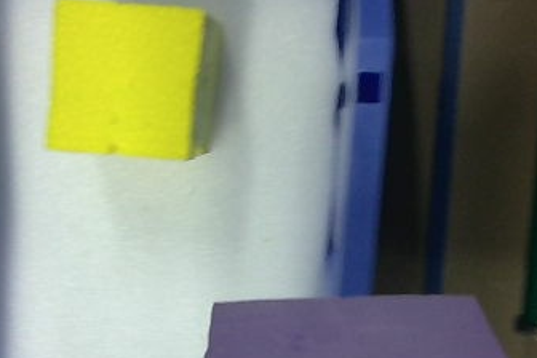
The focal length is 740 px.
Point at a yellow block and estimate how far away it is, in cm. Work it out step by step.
Pixel: (136, 66)
Endpoints: (128, 154), (139, 5)
Apparent size = √((139 - 128)² + (154 - 5)²) = 149 px
Real size ≈ 5.8 cm
Depth = focal length · real size / apparent size = 740 · 5.8 / 149 = 28.8 cm
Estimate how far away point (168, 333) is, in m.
0.37
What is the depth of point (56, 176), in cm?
36.1
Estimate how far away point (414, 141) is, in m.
0.39
